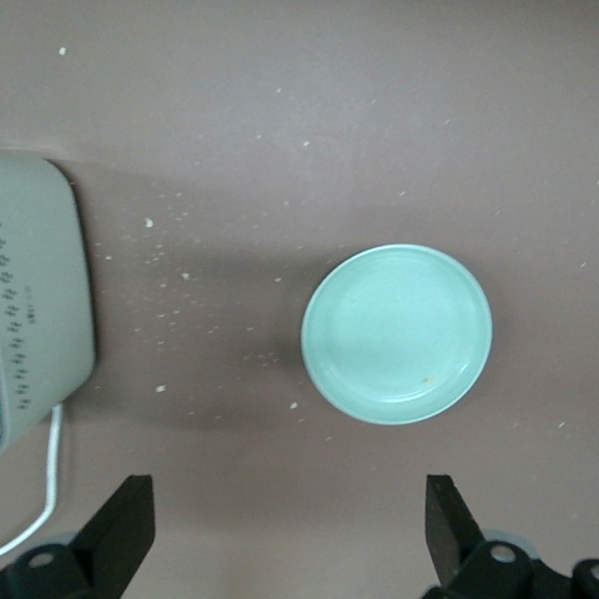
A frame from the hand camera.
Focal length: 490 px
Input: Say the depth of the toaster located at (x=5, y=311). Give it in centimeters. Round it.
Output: 36 cm
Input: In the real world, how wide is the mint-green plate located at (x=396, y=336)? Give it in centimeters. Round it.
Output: 20 cm
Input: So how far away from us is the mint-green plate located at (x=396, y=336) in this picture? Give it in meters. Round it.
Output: 0.53 m
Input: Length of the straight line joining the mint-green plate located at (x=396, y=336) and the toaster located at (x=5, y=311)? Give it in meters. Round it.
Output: 0.36 m
